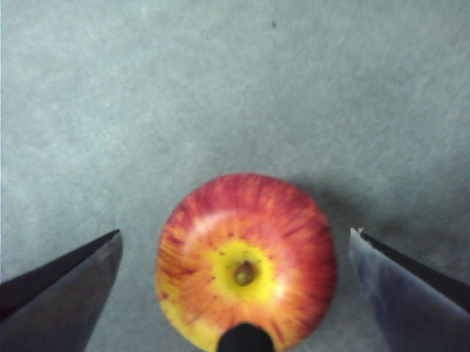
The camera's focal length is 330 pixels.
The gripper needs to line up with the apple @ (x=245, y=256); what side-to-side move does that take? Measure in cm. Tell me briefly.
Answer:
My estimate is 0.2 centimetres to the right.
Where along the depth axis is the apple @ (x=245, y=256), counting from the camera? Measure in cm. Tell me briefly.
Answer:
About 11.7 centimetres.
